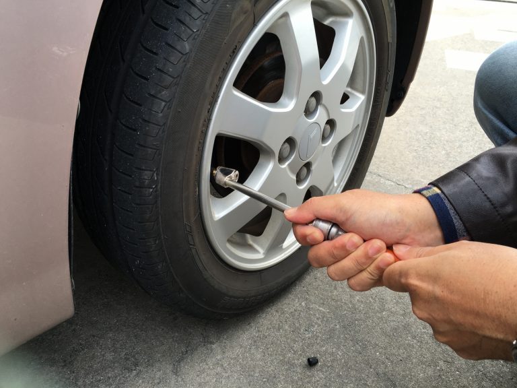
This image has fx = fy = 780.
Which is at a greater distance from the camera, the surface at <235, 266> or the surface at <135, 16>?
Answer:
surface at <235, 266>
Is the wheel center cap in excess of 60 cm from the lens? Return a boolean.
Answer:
true
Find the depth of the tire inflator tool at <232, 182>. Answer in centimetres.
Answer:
91.4
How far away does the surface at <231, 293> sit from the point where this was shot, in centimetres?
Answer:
97.8
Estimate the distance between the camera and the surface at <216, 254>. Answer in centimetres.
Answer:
94.3
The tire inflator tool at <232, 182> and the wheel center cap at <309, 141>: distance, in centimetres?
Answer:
13.5
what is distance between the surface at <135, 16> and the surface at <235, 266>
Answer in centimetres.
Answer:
34.4
